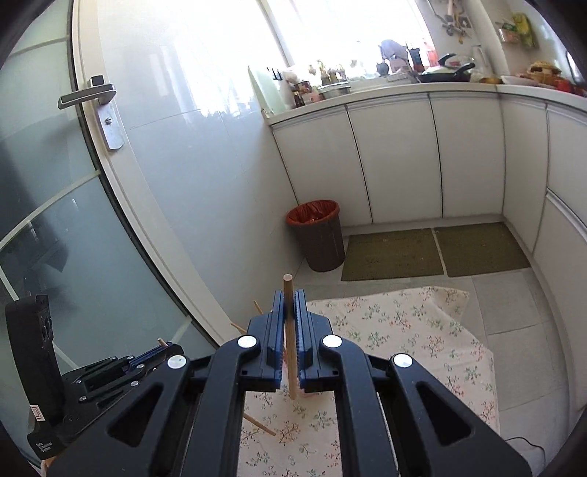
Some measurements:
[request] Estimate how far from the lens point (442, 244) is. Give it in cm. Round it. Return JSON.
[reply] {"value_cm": 98}
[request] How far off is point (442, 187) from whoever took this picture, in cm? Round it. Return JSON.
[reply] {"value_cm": 92}
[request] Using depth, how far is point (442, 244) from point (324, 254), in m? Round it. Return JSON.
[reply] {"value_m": 0.63}
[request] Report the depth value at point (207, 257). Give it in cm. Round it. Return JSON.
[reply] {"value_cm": 68}
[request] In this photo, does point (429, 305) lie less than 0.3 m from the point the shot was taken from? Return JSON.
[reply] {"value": false}
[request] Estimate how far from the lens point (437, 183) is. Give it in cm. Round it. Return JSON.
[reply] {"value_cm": 92}
